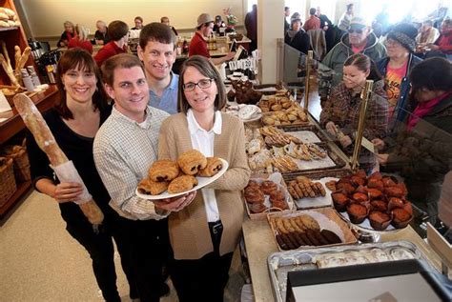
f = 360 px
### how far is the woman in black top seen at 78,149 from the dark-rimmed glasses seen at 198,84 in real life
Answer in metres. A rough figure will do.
0.7

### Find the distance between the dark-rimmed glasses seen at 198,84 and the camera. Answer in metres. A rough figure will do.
1.5

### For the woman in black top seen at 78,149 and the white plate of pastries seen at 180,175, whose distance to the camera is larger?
woman in black top

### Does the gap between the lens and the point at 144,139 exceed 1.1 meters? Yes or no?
Yes

